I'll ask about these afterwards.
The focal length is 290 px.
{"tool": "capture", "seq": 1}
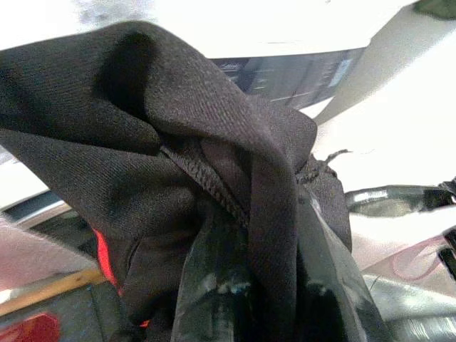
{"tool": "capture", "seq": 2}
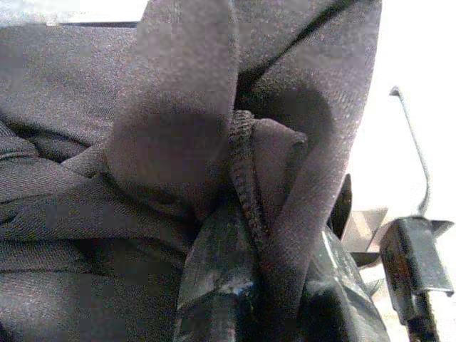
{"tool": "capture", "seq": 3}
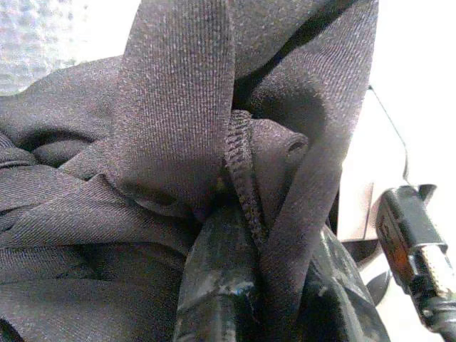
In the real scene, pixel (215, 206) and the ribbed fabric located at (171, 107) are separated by 1.1 in, point to point.
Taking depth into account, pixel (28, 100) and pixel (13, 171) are 1.0 in apart.
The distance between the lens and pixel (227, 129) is 2.4 in.
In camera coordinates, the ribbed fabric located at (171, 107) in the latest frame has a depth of 2.3 in.
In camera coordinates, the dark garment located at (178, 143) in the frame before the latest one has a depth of 2.7 in.
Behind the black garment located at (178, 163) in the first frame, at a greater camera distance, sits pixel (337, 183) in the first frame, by 1.9 in.
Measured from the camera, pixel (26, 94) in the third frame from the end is 2.5 in away.
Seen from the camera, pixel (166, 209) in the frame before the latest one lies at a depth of 3.3 in.
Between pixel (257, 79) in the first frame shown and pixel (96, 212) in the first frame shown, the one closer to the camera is pixel (96, 212) in the first frame shown.
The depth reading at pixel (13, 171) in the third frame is 3.6 in.
